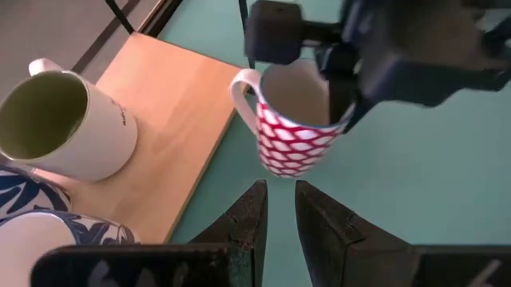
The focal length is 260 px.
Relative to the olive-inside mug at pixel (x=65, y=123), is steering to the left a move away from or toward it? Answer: toward
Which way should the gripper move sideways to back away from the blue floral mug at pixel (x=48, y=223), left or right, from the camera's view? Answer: right
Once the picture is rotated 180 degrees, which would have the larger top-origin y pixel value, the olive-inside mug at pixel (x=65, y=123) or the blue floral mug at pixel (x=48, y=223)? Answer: the olive-inside mug
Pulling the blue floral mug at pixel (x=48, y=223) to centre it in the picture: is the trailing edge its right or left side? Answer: left
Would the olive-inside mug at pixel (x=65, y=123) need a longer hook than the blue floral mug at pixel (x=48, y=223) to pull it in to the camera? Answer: yes
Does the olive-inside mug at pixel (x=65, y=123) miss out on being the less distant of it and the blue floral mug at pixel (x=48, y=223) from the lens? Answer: yes
